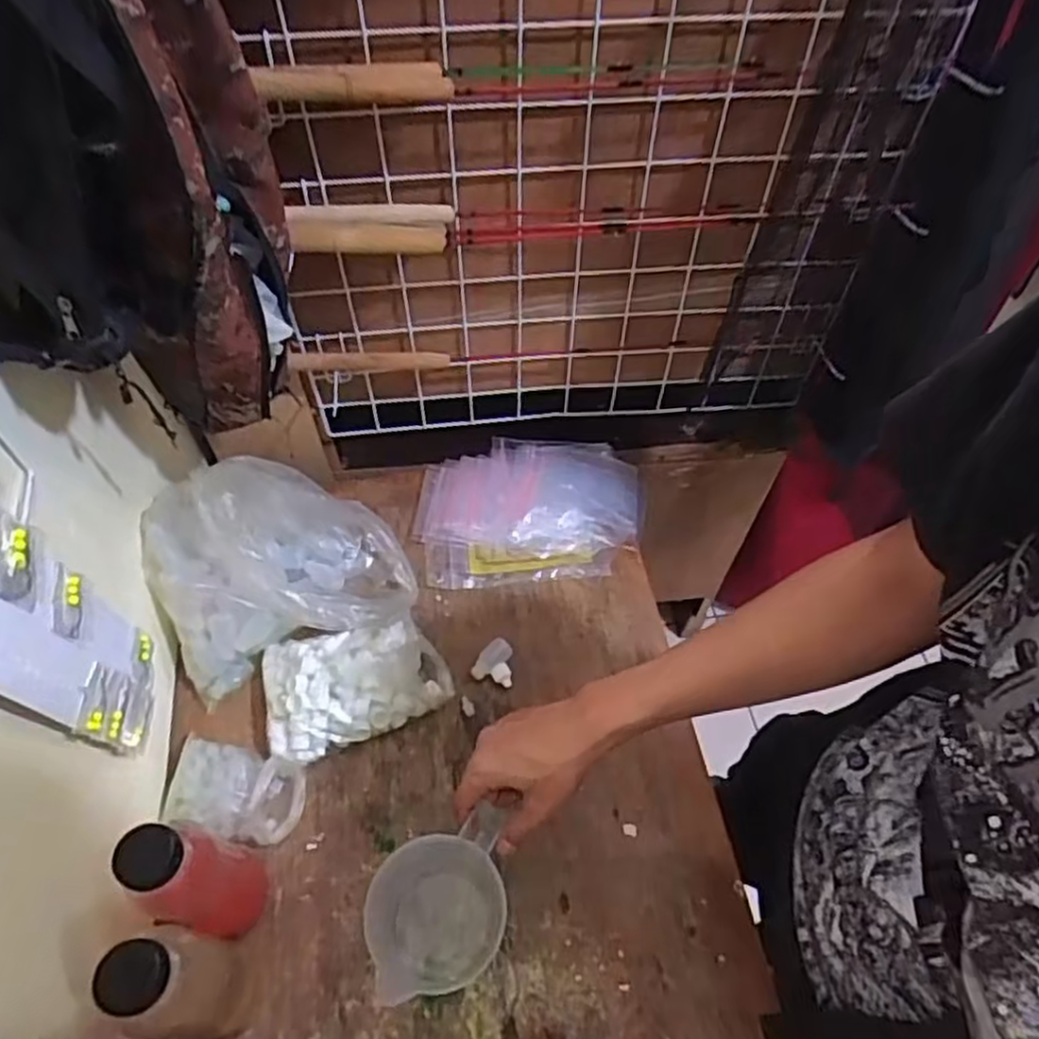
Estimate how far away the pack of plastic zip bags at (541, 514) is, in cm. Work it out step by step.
Opposite edges: (415, 522), (640, 496)
Physical size ≈ 25.9 cm
Size in pixels = √((640 - 415)² + (522 - 496)²) = 226 px
Focal length ≈ 750 px
Depth = focal length × physical size / size in pixels = 750 × 25.9 / 226 = 86.0 cm
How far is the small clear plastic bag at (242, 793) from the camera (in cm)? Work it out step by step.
Opposite edges: (172, 777), (303, 812)
Physical size ≈ 12.1 cm
Size in pixels = √((303 - 172)² + (812 - 777)²) = 136 px
Depth = focal length × physical size / size in pixels = 750 × 12.1 / 136 = 66.7 cm
